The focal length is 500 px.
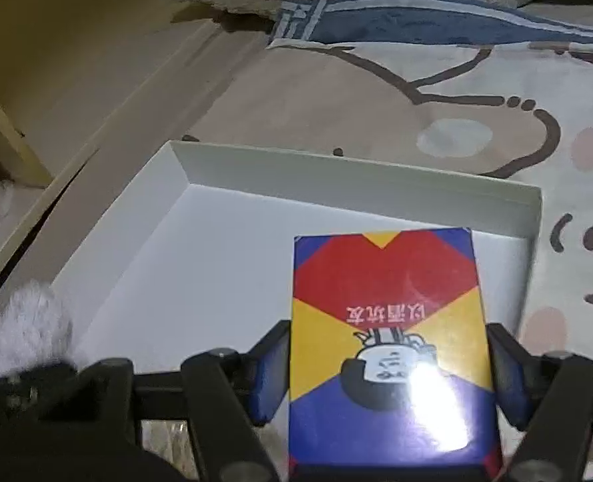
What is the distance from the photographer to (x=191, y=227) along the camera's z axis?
42.8cm

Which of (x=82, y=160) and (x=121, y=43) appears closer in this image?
(x=82, y=160)

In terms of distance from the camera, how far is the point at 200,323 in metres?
0.36

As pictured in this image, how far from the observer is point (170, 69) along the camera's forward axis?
0.66m

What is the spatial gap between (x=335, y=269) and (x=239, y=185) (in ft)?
1.02

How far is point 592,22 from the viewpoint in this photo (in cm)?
46.7

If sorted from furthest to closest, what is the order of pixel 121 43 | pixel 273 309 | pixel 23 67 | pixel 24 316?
pixel 121 43
pixel 23 67
pixel 273 309
pixel 24 316

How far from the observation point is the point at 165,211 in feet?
1.46

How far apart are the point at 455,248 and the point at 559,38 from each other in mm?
414

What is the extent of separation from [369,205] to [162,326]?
0.595ft

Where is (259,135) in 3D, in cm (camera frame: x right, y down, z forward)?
(-3.7, -10.1, 47.5)

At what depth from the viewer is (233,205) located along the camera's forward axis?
1.409ft

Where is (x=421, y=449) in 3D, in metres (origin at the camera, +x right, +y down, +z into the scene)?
(0.026, 0.046, 0.100)

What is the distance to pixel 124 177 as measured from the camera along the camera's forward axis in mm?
546

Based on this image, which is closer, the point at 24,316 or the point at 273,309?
the point at 24,316

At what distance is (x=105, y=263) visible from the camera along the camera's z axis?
39.8 centimetres

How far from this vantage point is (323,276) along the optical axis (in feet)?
0.43

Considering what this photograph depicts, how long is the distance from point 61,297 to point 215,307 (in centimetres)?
12.8

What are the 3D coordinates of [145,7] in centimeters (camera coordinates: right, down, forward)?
(-31.8, -45.0, 88.3)

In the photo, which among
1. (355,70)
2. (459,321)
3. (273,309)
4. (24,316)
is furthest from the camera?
(355,70)

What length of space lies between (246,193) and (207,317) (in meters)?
0.12

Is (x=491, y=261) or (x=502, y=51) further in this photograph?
(x=502, y=51)

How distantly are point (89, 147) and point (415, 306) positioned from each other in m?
0.57
